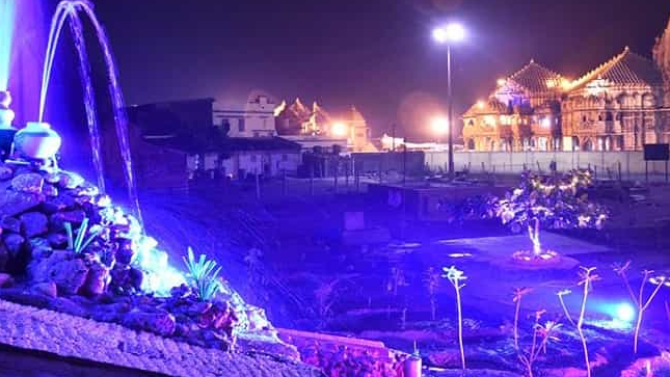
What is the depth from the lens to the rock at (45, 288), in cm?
764.1
